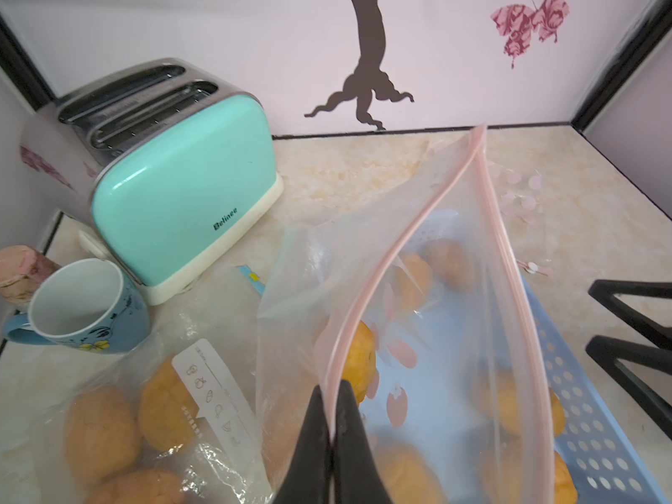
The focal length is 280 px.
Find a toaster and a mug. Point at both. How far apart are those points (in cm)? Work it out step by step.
Toaster: pixel (149, 151), depth ≈ 27.7 cm
Mug: pixel (93, 287), depth ≈ 30.7 cm
Difference in the image plane ≈ 15.3 cm
Depth difference = 30.7 - 27.7 = 3.0 cm
Distance = √(difference in the image plane² + depth difference²) = √(15.3² + 3.0²) = 15.6 cm
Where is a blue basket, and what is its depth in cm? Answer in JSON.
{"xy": [611, 476], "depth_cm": 27.4}
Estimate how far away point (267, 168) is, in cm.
43.3
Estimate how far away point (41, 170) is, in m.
0.292
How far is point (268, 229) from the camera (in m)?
0.468
